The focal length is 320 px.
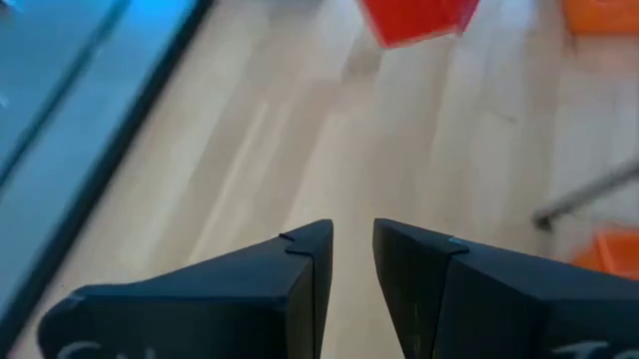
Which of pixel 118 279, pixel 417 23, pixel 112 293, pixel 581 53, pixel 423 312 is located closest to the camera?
pixel 112 293

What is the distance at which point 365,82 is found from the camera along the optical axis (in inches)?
17.24

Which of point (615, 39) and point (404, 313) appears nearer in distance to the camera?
point (404, 313)

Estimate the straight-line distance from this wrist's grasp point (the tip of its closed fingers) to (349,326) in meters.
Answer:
0.257

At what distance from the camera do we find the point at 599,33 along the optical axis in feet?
1.462

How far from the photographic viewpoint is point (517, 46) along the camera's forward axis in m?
0.446

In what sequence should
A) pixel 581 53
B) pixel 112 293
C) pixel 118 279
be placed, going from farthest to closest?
1. pixel 581 53
2. pixel 118 279
3. pixel 112 293

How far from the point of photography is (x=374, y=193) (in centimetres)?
38.0

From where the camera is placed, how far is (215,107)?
0.437 m

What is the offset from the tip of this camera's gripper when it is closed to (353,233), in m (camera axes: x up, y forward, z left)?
(-0.039, 0.255, -0.026)

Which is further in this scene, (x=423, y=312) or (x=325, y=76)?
(x=325, y=76)

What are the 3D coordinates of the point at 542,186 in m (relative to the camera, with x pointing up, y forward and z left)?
(-0.005, 0.372, -0.256)

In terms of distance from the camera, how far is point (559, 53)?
0.438 meters

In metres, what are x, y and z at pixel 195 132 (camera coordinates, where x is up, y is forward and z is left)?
(0.066, 0.424, 0.167)

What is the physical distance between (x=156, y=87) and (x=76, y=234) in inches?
8.61

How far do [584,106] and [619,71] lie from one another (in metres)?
0.078

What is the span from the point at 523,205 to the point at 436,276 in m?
0.361

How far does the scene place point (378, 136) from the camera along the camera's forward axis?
40.7 cm

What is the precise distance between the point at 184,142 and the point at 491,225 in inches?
15.26

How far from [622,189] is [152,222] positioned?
21.45 inches

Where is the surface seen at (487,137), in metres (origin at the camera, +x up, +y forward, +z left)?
(0.056, 0.398, -0.205)

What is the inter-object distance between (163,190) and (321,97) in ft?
0.770

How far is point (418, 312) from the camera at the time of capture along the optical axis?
0.075 metres

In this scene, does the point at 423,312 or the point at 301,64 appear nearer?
the point at 423,312

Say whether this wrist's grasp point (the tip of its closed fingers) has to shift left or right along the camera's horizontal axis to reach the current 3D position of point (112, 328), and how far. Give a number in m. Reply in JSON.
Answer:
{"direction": "left", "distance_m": 0.033}

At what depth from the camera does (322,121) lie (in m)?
0.419

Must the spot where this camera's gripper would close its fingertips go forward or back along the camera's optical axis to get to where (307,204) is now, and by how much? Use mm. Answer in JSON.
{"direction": "forward", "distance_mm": 270}
